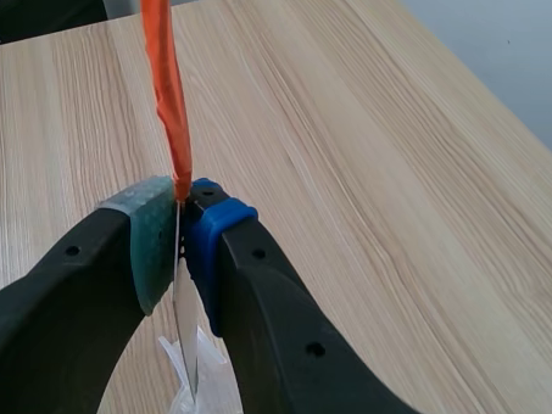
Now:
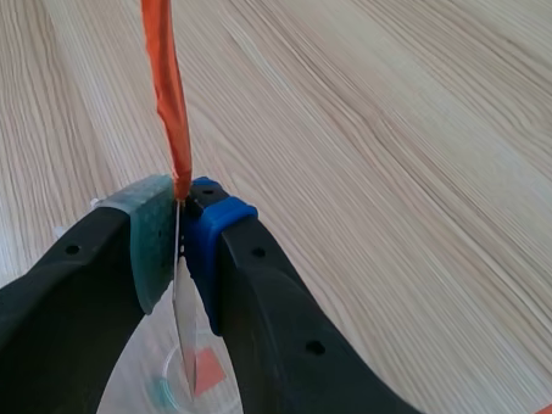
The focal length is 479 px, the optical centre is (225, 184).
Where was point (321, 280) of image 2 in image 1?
hidden
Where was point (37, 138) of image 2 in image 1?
hidden
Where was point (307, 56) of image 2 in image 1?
[350, 189]
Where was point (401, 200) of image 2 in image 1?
[413, 337]
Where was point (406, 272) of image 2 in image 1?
[410, 401]
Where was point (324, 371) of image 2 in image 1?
on the gripper
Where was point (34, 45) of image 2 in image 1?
[117, 128]
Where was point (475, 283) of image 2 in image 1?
out of view
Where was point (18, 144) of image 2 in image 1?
hidden
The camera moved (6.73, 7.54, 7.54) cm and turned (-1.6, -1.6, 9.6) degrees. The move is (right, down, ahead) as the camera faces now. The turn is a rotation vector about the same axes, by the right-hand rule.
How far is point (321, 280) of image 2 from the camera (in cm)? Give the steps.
In image 1: hidden, so can't triangulate
Depth by eye ~ 28.7 cm
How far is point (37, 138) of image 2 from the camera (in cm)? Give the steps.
In image 1: hidden, so can't triangulate
Depth by eye ~ 38.5 cm
